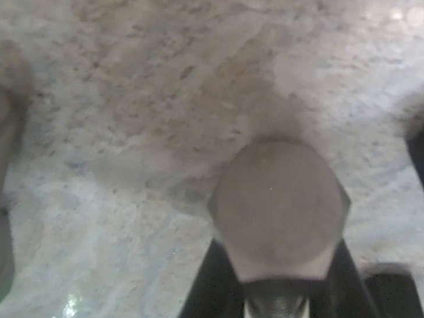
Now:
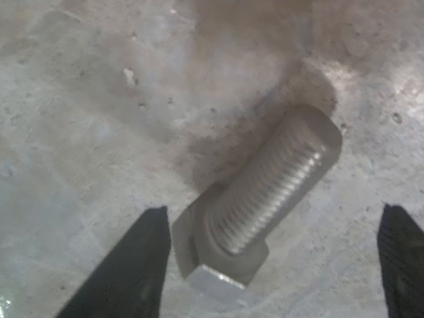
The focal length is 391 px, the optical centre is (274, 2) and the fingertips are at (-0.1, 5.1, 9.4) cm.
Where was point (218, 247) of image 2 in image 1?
out of view
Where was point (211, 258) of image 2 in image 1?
out of view
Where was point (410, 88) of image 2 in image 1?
[87, 26]
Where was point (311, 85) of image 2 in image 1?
out of view
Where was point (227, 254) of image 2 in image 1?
out of view
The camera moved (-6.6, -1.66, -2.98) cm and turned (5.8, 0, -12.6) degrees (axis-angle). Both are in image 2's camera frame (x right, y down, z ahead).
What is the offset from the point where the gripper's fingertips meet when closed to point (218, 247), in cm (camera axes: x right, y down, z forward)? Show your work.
In image 1: out of view, so can't triangulate
Depth by eye ≈ 9.7 cm
Right of the camera ≈ -1.4 cm
Down from the camera ≈ 5.7 cm
Offset = (right, down, depth) - fingertips = (-1.4, 5.7, 9.7) - (-0.1, 5.1, 9.4) = (-1.3, 0.6, 0.3) cm
If I closed now, would that point be between the fingertips? yes
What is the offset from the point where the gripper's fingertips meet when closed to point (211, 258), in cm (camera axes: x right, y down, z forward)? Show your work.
In image 1: out of view, so can't triangulate
Depth by eye ≈ 9.6 cm
Right of the camera ≈ -1.5 cm
Down from the camera ≈ 5.9 cm
Offset = (right, down, depth) - fingertips = (-1.5, 5.9, 9.6) - (-0.1, 5.1, 9.4) = (-1.4, 0.8, 0.2) cm
If I closed now, would that point be between the fingertips? yes
